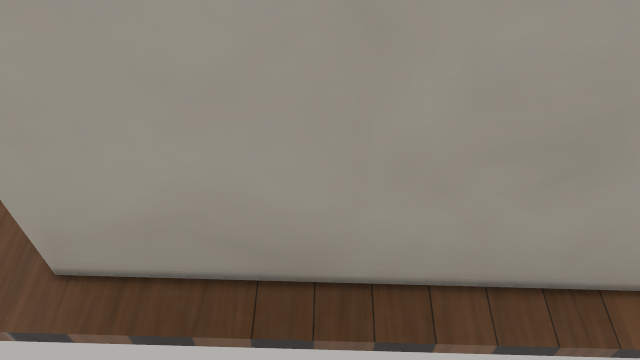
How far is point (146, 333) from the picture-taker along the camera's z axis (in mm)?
1161

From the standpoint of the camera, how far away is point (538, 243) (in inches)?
43.59

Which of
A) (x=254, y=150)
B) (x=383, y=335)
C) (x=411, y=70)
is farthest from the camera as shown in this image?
(x=383, y=335)

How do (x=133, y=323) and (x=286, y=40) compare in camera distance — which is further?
(x=133, y=323)

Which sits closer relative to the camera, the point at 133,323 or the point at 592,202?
the point at 592,202

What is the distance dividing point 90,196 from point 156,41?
1.395ft

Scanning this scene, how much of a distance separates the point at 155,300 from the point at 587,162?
976mm

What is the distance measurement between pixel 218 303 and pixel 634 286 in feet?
3.31

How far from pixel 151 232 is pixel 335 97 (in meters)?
0.55

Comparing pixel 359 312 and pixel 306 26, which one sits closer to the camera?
pixel 306 26

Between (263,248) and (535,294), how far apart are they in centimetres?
67.3

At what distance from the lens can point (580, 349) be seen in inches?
45.83

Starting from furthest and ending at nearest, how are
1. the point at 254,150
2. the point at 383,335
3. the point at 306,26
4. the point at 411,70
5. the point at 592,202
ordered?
the point at 383,335, the point at 592,202, the point at 254,150, the point at 411,70, the point at 306,26

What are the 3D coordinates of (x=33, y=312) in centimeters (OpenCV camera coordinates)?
(-66.9, 31.0, 118.9)

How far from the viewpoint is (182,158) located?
92.3 cm

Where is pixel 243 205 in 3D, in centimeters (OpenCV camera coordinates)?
(-15.4, 5.1, 102.6)

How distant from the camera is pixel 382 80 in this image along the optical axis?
0.78 metres

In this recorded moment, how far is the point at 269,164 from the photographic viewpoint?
93.1 cm

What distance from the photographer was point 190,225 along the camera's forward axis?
1.08 metres

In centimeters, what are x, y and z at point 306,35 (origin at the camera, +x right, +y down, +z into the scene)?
(-1.9, -20.5, 72.2)

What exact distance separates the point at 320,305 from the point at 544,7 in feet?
2.65

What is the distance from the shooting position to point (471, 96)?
0.80m

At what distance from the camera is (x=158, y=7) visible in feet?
2.28
